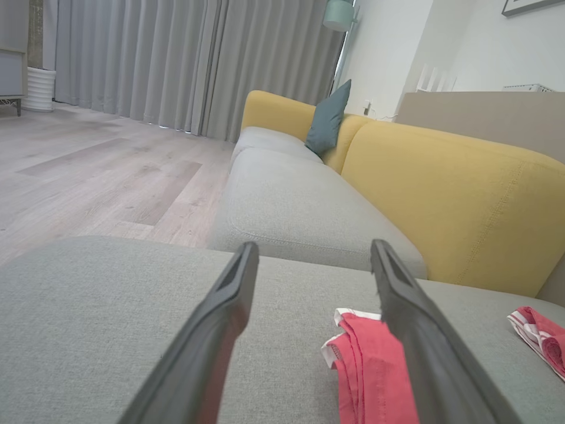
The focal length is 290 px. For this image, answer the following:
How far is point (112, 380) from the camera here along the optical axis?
23.4cm

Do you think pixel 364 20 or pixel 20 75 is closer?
pixel 20 75

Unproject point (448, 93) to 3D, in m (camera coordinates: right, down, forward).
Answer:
(0.817, -0.588, 1.353)

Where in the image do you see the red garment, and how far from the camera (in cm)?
(368,367), 22.0 cm

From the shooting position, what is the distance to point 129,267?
1.268 feet

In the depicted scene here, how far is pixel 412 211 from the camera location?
3.007ft

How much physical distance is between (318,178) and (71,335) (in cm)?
101.0

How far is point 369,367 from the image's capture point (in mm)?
220

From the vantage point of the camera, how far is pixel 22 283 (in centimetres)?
32.7

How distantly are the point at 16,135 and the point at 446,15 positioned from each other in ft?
9.162

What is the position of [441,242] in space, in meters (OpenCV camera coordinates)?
(0.439, 0.083, 0.751)

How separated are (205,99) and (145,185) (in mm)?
2218

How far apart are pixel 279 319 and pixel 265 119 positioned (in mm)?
2702

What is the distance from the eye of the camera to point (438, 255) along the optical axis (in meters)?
0.750

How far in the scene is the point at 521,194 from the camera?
60.5 cm

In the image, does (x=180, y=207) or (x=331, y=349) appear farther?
(x=180, y=207)

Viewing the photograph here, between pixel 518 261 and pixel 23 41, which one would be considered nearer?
pixel 518 261

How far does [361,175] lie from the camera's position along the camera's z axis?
4.603 feet
